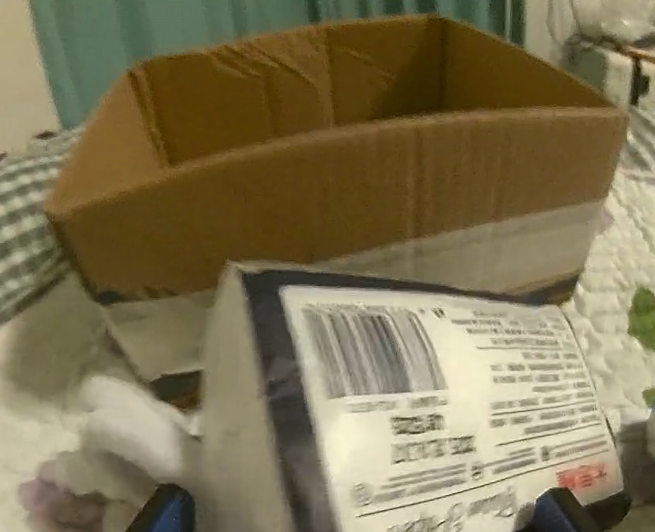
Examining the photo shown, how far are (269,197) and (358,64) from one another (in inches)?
8.00

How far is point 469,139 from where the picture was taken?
0.15 m

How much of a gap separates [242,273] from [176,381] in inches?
3.90

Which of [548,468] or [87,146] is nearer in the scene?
[548,468]

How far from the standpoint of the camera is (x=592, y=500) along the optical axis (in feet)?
0.32

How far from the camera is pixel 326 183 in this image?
0.15 metres

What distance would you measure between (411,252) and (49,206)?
0.12 m

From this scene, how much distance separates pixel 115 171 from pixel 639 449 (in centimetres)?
26.1

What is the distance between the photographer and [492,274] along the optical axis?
0.625 feet

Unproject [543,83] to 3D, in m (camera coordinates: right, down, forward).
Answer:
(0.104, -0.097, 0.211)

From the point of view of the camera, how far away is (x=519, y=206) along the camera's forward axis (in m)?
0.17

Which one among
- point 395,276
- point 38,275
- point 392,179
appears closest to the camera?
point 392,179

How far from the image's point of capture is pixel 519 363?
0.12 metres

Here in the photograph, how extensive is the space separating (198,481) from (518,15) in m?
2.21

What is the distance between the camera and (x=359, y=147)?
143 millimetres

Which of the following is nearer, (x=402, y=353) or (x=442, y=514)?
(x=442, y=514)

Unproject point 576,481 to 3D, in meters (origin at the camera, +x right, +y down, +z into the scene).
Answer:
(0.063, 0.052, 0.099)

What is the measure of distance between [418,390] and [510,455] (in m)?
0.03

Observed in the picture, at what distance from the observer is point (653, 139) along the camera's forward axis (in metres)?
0.38

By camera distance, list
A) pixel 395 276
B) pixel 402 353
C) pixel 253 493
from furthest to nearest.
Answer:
pixel 395 276, pixel 402 353, pixel 253 493

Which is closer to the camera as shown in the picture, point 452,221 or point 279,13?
point 452,221

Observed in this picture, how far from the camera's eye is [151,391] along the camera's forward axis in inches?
7.25

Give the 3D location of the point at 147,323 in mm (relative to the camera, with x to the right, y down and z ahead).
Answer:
(-63, 18, 159)
